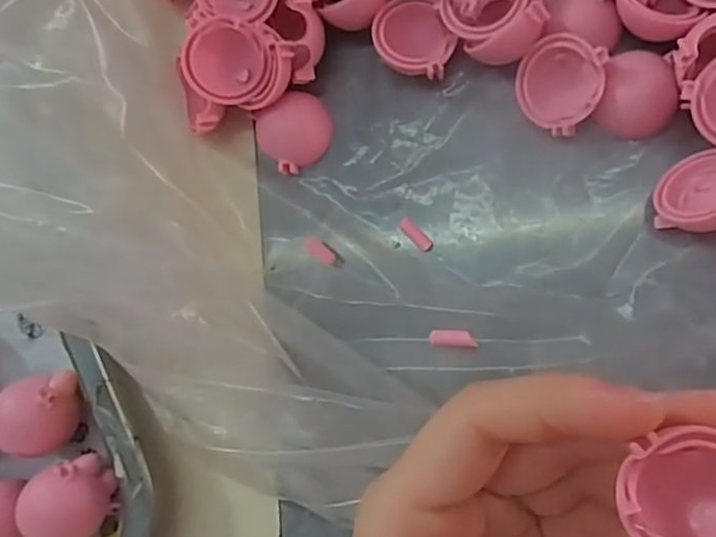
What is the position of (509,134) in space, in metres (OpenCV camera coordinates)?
(0.054, -0.048, 0.216)

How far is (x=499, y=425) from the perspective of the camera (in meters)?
0.133

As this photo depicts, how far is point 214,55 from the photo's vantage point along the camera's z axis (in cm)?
21.7

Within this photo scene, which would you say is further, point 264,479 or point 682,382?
point 264,479

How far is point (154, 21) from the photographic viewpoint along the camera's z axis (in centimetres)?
22.5

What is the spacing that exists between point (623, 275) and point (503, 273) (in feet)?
0.131

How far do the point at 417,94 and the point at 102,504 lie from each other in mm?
190

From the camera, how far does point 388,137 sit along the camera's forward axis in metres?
0.228

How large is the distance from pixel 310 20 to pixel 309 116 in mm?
33

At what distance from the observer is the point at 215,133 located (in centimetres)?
24.4

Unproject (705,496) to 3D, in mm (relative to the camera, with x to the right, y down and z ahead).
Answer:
(75, 49, 127)

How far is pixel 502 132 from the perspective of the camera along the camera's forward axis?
0.216 metres

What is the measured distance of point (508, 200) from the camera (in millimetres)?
212

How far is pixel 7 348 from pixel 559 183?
0.227 meters

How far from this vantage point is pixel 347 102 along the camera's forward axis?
0.234 metres

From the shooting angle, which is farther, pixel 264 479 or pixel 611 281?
pixel 264 479

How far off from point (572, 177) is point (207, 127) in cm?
13.4

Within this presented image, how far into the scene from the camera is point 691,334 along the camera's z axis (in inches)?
7.58

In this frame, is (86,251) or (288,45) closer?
(86,251)

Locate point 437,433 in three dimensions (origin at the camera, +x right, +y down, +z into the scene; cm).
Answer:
(1.9, 3.9, 14.3)

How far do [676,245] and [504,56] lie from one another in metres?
0.086
